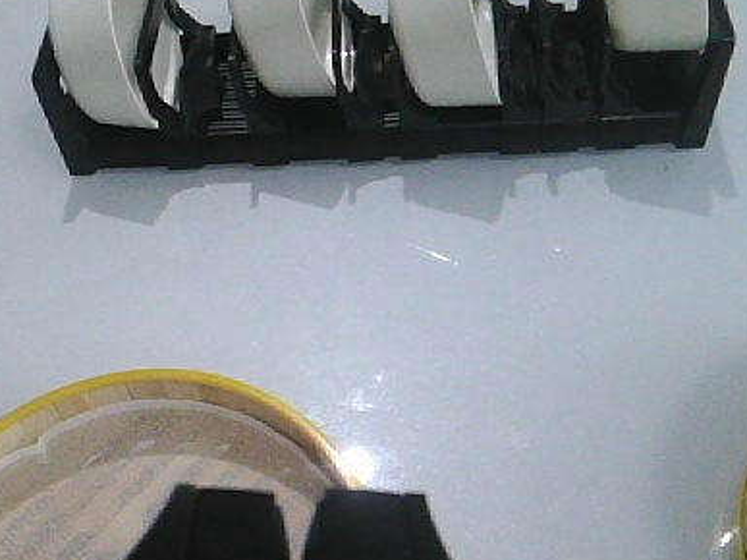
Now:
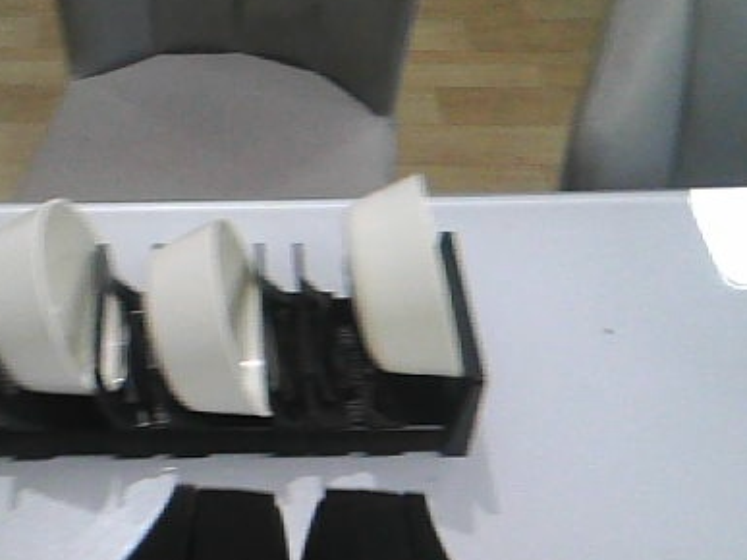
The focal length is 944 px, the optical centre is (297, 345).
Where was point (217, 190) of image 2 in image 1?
hidden
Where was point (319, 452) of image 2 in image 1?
[547, 148]
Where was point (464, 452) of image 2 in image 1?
[700, 142]
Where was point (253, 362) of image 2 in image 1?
[485, 50]
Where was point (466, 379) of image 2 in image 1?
[711, 46]
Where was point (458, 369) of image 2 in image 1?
[704, 35]
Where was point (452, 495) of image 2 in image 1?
[687, 184]
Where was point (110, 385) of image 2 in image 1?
[347, 86]
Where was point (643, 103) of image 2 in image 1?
out of view
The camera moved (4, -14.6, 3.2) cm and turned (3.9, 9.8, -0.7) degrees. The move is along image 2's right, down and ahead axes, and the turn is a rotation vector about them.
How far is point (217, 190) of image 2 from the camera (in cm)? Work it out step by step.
Same point in image 1: hidden, so can't triangulate
Estimated depth ≈ 116.9 cm
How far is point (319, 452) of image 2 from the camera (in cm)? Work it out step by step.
Same point in image 1: (547, 148)
Lens distortion: small
Corrected for the turn = (547, 148) rotated by (-3.9, -9.8, 0.7) degrees = (380, 221)
Shift in y = 221 − 452 = -231 px
Pixels from centre = 221 − 345 = -124 px
Depth = (focal length × move down − pixels from centre × move ahead) / shift = (944 × (-14.6) − (-124) × 3.2) / (-231) = (-13782.4 − (-396.8)) / (-231) = -13385.6 / (-231) = 57.9 cm
